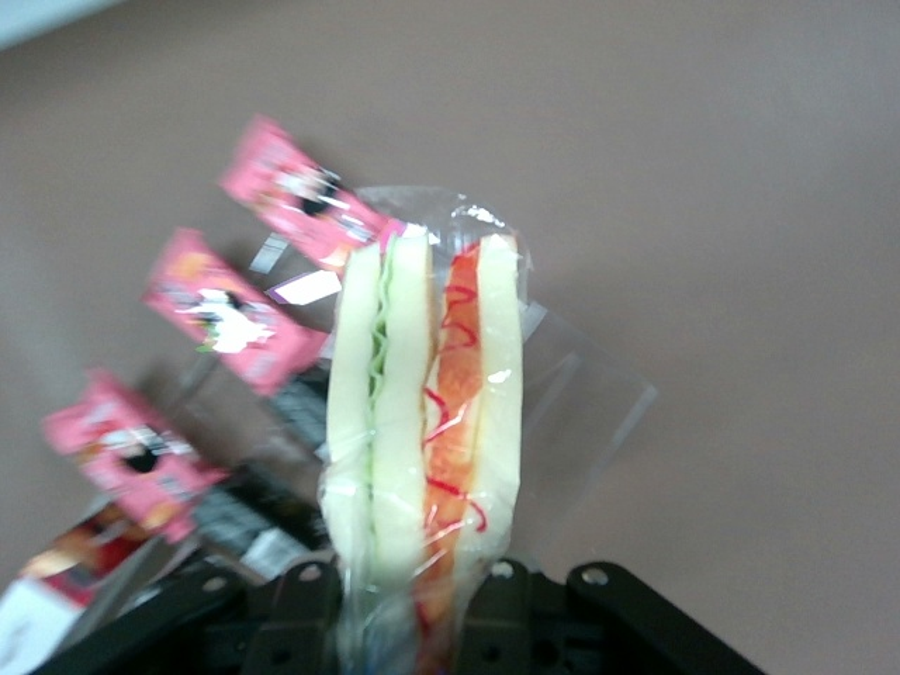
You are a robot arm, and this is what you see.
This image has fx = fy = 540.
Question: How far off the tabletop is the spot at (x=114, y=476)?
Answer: 6.5 cm

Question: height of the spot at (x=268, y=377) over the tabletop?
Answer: 6.3 cm

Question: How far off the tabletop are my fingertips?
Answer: 26.6 cm

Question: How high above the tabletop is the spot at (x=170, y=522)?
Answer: 6.2 cm

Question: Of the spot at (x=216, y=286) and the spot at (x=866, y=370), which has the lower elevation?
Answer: The spot at (x=866, y=370)

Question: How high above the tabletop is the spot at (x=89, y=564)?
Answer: 10.1 cm

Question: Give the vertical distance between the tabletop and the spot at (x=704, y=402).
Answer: 0.0 cm

